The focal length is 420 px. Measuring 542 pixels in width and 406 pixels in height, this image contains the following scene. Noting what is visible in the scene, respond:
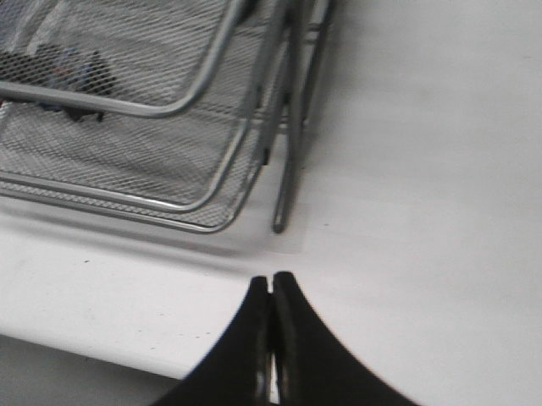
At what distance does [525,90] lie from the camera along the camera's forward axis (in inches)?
13.96

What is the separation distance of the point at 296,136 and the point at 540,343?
0.702 ft

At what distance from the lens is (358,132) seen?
0.354m

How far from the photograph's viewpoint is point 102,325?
306 mm

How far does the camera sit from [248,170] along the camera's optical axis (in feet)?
0.904

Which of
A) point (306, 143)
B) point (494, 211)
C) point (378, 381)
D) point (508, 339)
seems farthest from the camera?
point (306, 143)

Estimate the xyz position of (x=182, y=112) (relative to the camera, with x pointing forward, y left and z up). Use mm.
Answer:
(182, 37, 35)

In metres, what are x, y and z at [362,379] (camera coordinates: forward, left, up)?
(0.065, -0.015, -0.029)

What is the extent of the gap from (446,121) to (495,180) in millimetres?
62

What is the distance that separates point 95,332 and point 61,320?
0.095 ft

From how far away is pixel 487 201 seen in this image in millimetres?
318

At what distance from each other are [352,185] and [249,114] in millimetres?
145

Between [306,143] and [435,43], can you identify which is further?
[435,43]

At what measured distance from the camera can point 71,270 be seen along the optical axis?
326 mm

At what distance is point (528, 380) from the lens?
266mm

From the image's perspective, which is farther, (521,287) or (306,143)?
(306,143)

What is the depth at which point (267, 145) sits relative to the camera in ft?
0.885

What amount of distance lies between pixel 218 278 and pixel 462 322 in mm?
173

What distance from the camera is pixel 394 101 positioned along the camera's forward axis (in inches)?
14.30

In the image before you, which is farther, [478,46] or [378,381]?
[478,46]

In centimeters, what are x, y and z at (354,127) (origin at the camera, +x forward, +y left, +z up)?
(35.7, -7.4, 5.6)

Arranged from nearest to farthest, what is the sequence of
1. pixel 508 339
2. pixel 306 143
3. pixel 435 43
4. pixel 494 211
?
pixel 508 339 < pixel 494 211 < pixel 306 143 < pixel 435 43

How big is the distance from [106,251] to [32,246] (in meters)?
0.063
